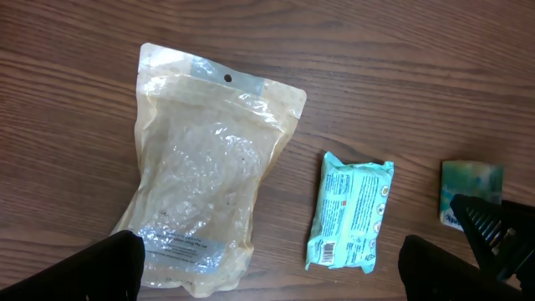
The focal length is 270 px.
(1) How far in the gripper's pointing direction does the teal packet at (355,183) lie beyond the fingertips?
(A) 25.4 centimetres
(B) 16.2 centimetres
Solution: B
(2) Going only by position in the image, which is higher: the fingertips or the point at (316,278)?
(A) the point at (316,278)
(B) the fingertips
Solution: B
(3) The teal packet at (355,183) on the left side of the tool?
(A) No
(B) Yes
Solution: A
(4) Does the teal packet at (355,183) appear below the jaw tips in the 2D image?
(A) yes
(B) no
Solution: B
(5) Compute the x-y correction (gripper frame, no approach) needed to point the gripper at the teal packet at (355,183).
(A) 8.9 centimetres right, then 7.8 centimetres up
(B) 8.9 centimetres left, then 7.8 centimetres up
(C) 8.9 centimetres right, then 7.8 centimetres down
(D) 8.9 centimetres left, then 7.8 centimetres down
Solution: C
